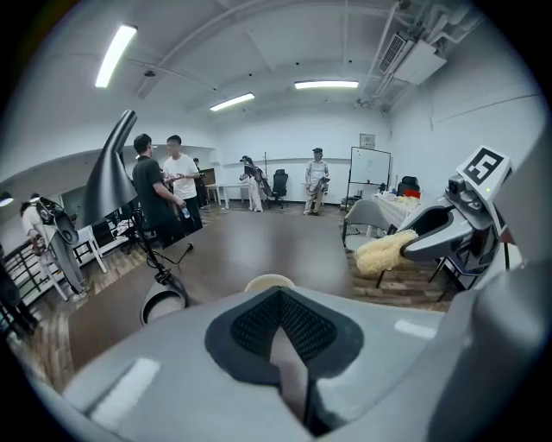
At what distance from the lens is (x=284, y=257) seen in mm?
463

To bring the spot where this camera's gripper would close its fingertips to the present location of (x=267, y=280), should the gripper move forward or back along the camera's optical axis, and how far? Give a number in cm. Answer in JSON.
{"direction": "forward", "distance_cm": 20.4}

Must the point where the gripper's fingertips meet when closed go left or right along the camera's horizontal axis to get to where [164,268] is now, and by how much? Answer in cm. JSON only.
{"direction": "left", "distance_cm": 37.7}

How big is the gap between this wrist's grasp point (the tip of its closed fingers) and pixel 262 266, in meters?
0.330

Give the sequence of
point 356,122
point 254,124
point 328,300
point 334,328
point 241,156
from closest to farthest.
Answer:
point 334,328, point 328,300, point 356,122, point 254,124, point 241,156

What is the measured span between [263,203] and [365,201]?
10.764 feet

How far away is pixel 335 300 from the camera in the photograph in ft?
0.222

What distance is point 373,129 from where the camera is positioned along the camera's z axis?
8.703 feet

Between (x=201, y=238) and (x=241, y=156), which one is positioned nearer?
(x=201, y=238)

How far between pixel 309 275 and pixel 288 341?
0.656 feet

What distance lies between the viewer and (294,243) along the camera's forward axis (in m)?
0.556

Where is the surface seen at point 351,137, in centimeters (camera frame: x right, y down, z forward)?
(203.2, -234.4, 293.6)

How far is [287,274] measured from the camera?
382mm

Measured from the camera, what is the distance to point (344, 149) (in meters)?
3.112

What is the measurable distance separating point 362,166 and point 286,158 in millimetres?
2113

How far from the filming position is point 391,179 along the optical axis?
2812mm

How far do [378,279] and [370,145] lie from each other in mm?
3561

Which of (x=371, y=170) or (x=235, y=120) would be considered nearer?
(x=371, y=170)

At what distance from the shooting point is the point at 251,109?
3203mm

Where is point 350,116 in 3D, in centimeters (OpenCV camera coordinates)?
(200.6, -293.6, 271.1)

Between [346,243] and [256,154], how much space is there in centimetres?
385.5

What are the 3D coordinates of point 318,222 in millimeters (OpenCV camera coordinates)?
(248, -1, 768)

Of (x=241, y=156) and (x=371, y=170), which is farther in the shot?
(x=241, y=156)

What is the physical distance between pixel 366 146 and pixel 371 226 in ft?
8.371

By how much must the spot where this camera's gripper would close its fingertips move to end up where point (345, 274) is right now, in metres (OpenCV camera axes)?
(0.203, 0.107, 0.254)

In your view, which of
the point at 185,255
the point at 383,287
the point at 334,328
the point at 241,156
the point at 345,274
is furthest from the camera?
the point at 241,156

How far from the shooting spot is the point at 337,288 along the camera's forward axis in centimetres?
31.6
